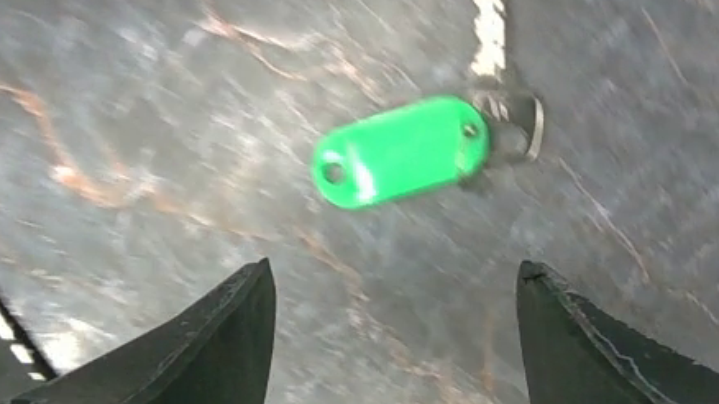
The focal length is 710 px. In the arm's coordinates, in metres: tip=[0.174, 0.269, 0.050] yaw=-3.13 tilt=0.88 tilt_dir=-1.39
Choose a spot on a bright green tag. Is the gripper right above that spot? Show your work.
Bright green tag: at (399, 150)
Going straight down, the gripper lands at: (429, 256)
Gap right in the image ≈ -0.007 m
Gap up in the image ≈ 0.028 m
Image right, in the arm's axes = (cos(yaw), sin(yaw)) = (cos(-3.13), sin(-3.13)) = (-1.000, -0.012)
Image up, in the arm's axes = (-sin(yaw), cos(yaw)) = (0.012, -1.000)
Move = gap right * image right + gap up * image up = -0.007 * (-1.000, -0.012) + 0.028 * (0.012, -1.000) = (0.007, -0.028) m
Target = tip + move = (0.174, 0.269) + (0.007, -0.028) = (0.181, 0.241) m
Length of the move = sqrt(0.007^2 + (-0.028)^2) = 0.029 m
Lined up (within 0.02 m)? 0.029 >= 0.02, so no
